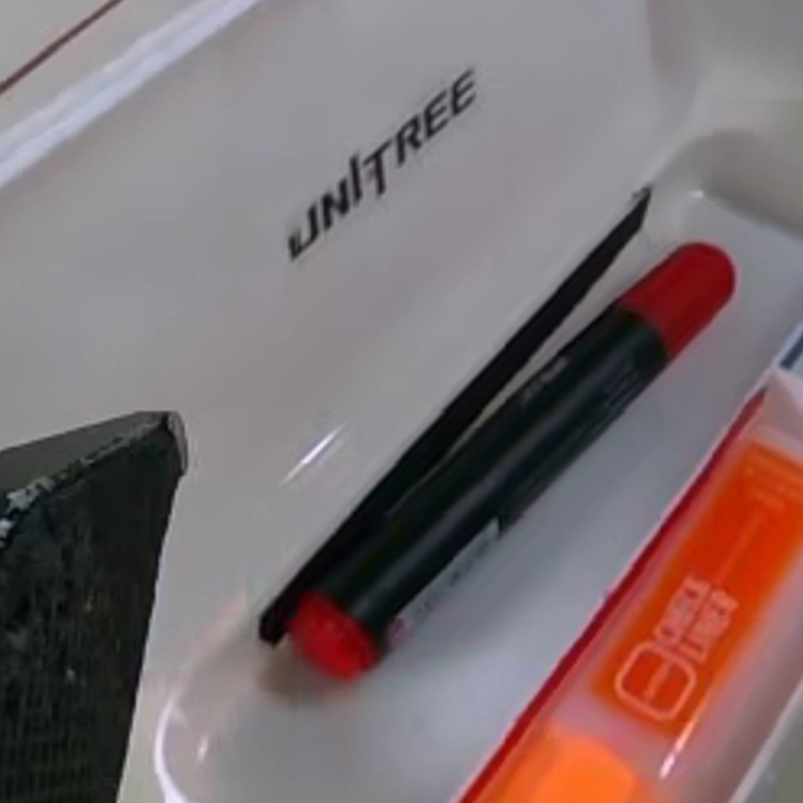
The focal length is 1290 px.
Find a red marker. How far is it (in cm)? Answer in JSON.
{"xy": [370, 600], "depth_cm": 22.3}
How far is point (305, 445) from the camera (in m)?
0.233
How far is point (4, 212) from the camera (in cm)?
16.7
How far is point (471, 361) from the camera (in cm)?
26.9
